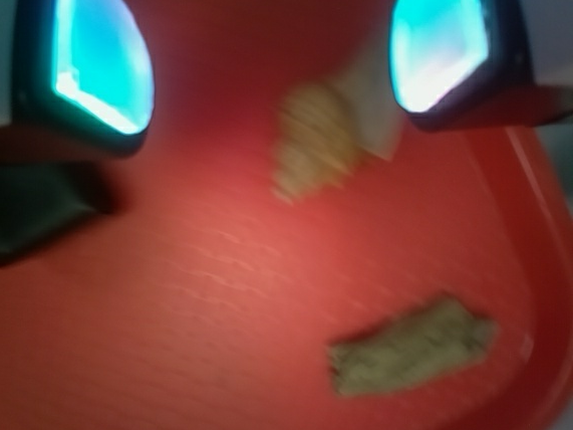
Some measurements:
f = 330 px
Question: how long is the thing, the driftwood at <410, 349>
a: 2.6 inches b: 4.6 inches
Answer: a

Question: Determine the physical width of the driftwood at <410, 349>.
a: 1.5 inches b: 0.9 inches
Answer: b

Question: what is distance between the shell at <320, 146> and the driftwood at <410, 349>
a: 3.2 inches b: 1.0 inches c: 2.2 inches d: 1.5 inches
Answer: a

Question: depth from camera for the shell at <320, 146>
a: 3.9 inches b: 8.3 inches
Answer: a

